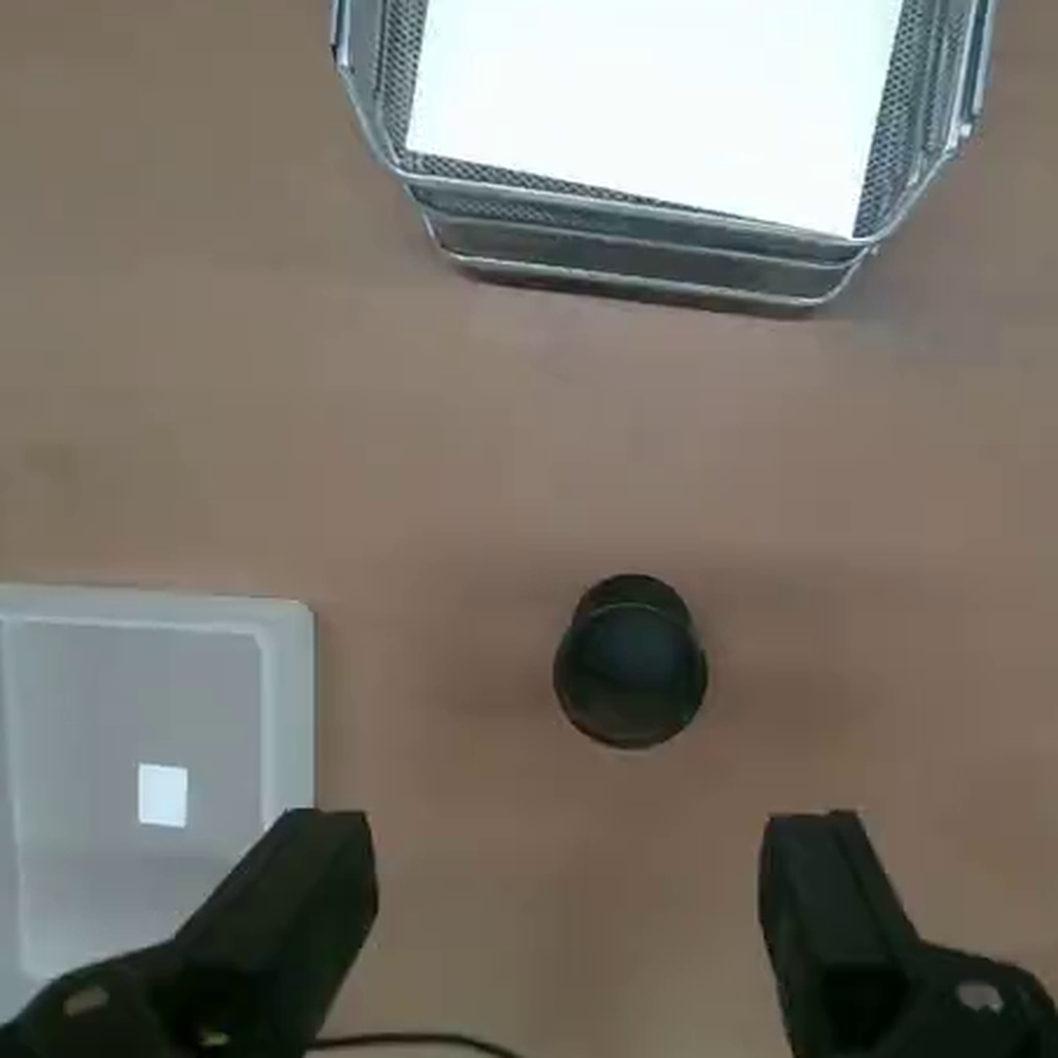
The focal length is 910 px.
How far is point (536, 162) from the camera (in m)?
0.418
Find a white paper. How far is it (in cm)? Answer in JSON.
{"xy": [725, 94], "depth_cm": 41.4}
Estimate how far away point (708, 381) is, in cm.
59.1
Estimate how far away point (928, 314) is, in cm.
58.3
